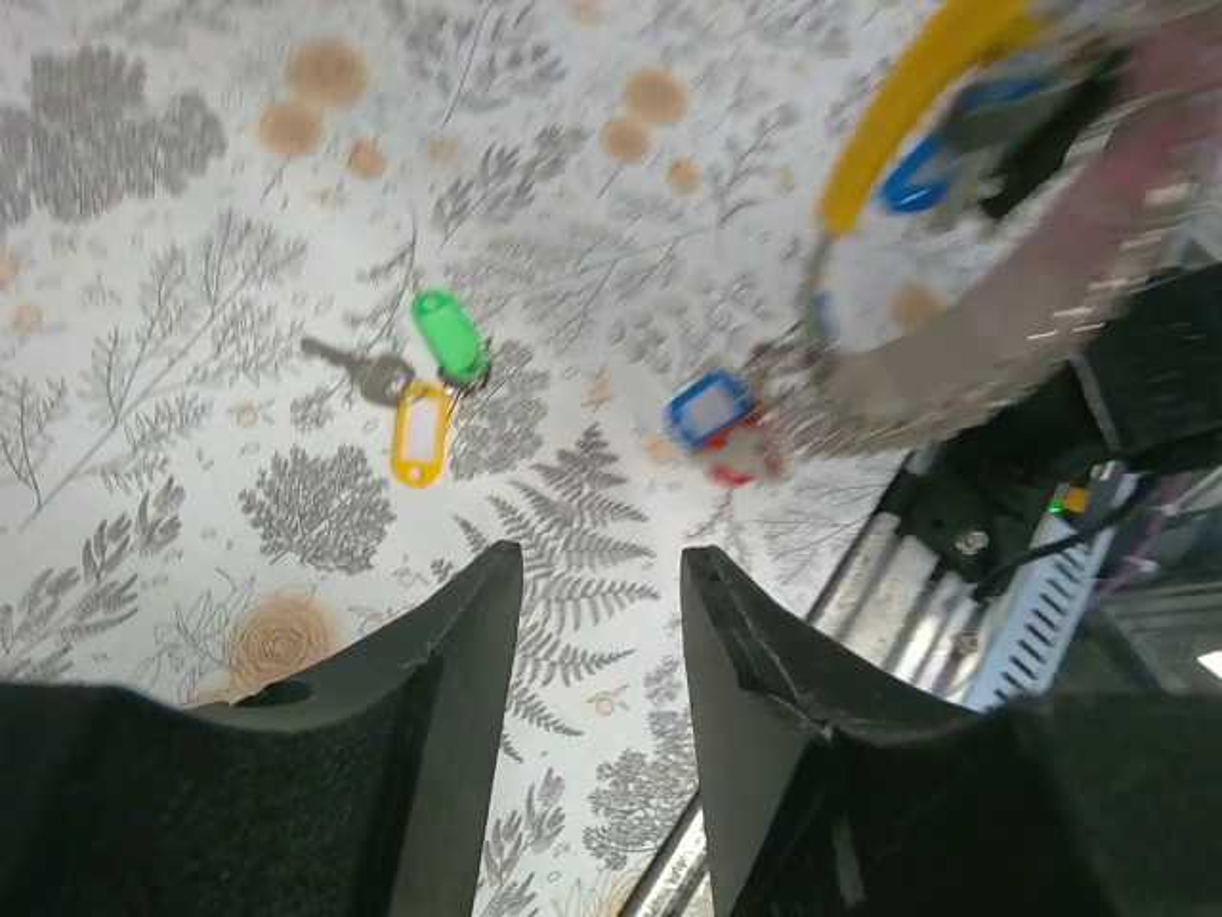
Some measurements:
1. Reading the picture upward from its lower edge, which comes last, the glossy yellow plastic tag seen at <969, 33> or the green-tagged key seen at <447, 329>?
the glossy yellow plastic tag
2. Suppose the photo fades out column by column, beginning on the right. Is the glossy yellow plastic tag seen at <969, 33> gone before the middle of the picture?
yes
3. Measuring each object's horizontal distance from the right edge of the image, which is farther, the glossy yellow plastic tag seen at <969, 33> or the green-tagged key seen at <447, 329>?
the green-tagged key
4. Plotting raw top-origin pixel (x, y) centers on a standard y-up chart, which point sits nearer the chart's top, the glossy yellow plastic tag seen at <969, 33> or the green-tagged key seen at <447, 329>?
the green-tagged key
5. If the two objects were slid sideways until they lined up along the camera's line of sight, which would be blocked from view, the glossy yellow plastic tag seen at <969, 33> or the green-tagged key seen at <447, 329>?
the green-tagged key
